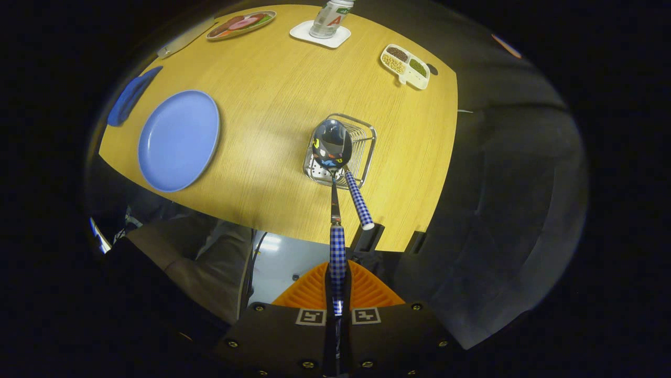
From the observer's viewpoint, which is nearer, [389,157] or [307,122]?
[307,122]

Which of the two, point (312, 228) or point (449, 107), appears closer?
point (312, 228)

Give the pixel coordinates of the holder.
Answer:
(361, 137)

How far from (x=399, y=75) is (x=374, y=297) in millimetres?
463

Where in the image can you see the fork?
(359, 200)

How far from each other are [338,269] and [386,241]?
0.31 metres

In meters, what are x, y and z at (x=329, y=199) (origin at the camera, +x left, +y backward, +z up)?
(0.019, -0.328, -0.007)

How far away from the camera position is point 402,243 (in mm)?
422

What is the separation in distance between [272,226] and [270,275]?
3.589 ft

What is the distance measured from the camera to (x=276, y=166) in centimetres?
28.2

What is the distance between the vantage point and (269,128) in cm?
26.2

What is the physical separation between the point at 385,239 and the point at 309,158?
28.1 centimetres

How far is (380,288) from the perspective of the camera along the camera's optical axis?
9.2cm

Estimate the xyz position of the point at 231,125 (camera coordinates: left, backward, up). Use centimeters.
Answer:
(19.0, -23.5, 14.3)

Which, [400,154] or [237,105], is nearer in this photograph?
[237,105]

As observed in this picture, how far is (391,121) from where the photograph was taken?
12.93 inches

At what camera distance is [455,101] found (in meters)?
0.38

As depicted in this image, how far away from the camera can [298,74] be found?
24.7cm

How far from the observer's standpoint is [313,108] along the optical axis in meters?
0.28
